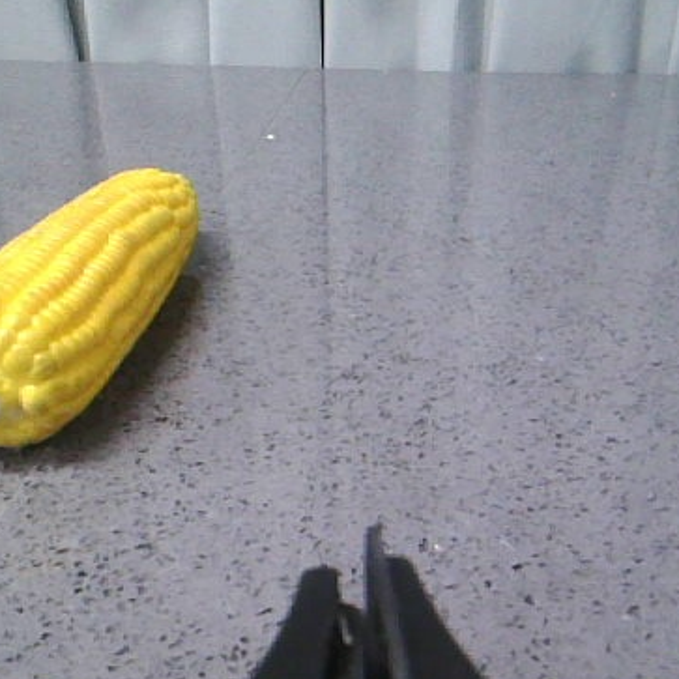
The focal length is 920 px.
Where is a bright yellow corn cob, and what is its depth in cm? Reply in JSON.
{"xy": [58, 311], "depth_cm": 26.0}
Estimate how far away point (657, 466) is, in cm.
26.5
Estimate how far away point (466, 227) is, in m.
0.433
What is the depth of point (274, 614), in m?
0.214
